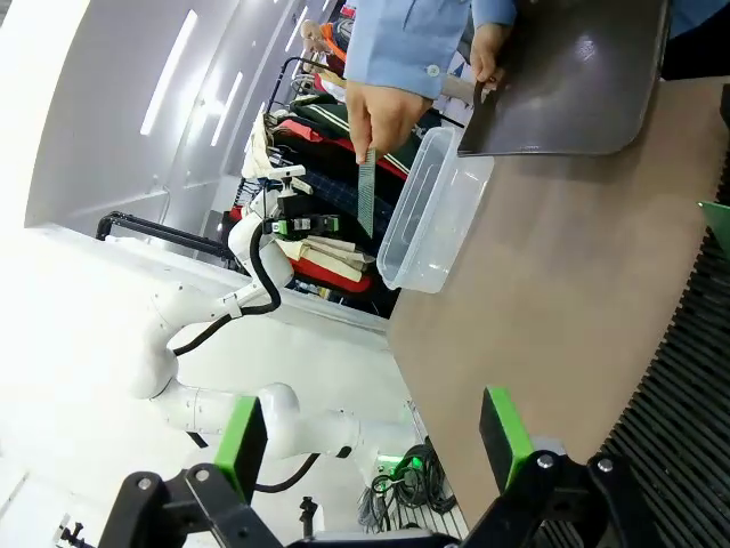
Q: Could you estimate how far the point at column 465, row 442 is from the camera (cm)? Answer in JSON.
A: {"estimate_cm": 54.6}
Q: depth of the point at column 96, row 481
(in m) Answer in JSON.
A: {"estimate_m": 2.121}
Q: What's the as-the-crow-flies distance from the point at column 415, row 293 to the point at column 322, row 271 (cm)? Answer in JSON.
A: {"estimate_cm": 131.1}
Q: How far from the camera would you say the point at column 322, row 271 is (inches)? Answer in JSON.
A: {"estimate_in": 86.6}
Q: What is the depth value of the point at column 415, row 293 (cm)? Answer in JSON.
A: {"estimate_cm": 93.8}
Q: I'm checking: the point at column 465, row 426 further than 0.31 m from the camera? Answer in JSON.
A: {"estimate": true}
